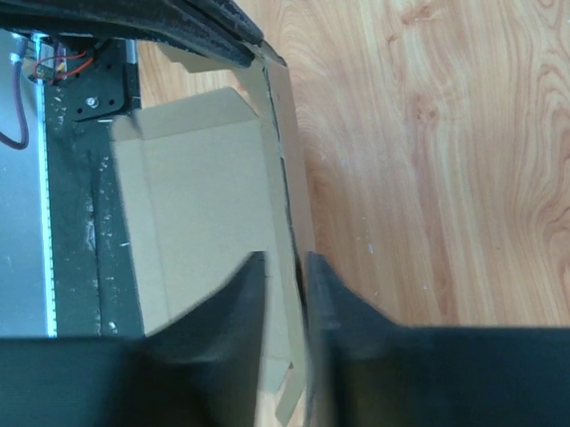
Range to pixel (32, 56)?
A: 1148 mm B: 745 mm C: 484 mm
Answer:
C
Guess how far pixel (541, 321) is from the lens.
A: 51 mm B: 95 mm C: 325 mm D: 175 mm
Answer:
C
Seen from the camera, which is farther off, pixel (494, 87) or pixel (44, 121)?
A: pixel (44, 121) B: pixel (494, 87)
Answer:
A
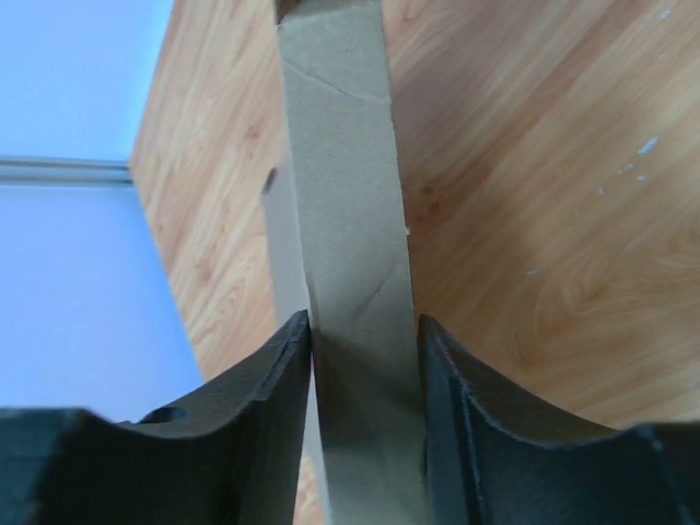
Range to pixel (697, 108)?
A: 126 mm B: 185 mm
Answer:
B
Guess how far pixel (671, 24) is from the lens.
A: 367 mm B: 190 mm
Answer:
B
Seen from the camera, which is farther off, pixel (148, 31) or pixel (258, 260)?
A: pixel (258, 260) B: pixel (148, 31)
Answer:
B
